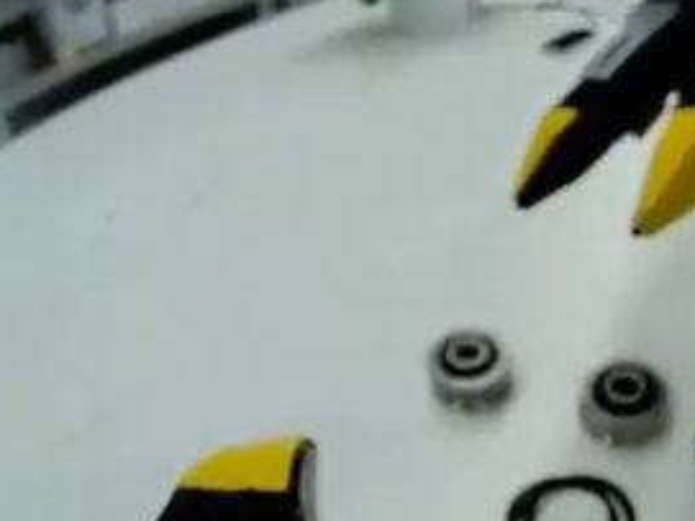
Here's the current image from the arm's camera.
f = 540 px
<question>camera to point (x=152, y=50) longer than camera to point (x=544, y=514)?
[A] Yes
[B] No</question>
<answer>A</answer>
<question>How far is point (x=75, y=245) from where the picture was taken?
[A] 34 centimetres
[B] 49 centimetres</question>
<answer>B</answer>
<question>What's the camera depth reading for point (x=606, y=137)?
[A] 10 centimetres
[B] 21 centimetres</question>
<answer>B</answer>
